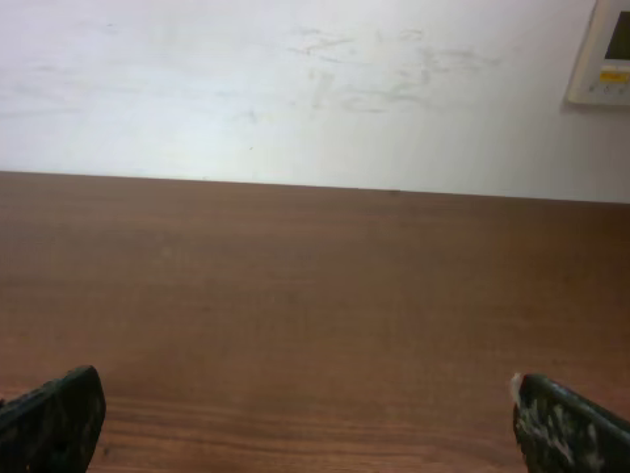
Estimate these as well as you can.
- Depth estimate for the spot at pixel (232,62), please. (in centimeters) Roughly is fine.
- Around 55cm
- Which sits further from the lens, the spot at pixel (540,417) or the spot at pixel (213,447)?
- The spot at pixel (213,447)
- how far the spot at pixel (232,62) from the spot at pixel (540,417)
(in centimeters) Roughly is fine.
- Around 55cm
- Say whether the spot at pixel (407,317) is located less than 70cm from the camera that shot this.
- Yes
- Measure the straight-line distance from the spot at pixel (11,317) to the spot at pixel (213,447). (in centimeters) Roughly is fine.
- Around 22cm
